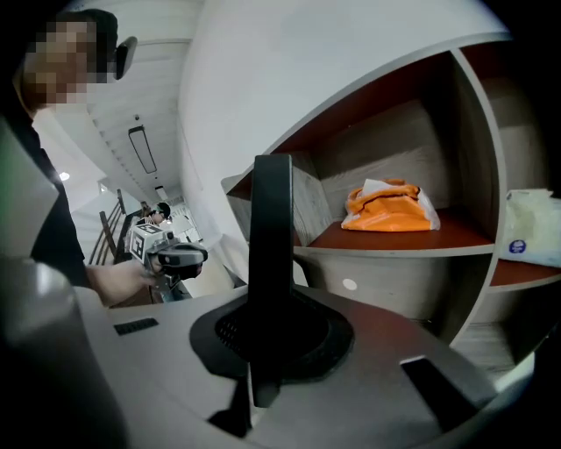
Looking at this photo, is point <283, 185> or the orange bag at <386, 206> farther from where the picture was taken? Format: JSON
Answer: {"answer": "orange bag at <386, 206>"}
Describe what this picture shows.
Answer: A wide-angle view past a black upright part of a gripper shows a shelf unit holding soft packets, with a person wearing a dark cap on the left.
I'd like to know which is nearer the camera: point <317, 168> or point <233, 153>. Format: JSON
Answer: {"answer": "point <317, 168>"}
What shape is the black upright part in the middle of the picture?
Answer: A long, narrow rectangle
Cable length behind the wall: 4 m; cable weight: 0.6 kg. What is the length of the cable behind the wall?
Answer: 4 m
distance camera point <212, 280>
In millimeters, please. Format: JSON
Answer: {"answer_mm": 939}
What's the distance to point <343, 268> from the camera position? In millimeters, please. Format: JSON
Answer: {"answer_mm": 385}
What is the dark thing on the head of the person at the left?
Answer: It is a cap.
